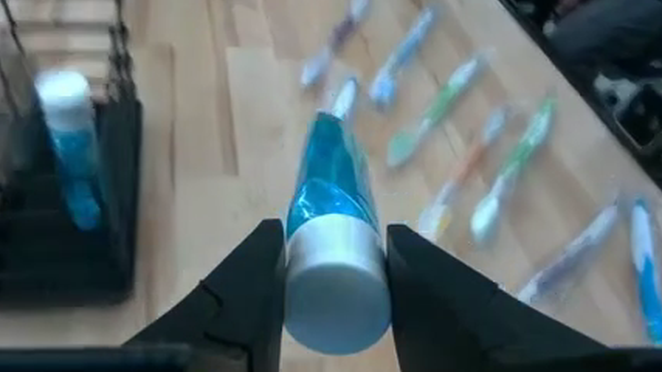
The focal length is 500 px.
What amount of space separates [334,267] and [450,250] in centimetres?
26.1

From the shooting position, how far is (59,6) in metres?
0.445

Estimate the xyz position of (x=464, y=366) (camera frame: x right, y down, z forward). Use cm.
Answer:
(1.7, 2.3, 6.7)

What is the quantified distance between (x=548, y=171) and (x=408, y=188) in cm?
11.6

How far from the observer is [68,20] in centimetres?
43.3

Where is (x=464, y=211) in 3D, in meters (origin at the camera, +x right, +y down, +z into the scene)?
(0.094, 0.018, 0.369)

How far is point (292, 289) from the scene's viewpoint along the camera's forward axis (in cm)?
9.0

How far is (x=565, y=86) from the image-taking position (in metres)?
0.484

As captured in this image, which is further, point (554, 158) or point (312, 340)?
point (554, 158)

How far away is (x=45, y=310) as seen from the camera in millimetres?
260

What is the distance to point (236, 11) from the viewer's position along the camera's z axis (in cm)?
49.8

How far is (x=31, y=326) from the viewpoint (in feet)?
0.831

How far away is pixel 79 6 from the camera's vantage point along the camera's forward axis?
1.478ft

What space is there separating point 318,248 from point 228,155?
0.922 feet

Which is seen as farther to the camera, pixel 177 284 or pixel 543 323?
pixel 177 284

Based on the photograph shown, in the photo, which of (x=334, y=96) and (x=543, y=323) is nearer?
(x=543, y=323)

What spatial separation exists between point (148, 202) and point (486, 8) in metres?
0.454

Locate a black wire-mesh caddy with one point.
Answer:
(44, 168)
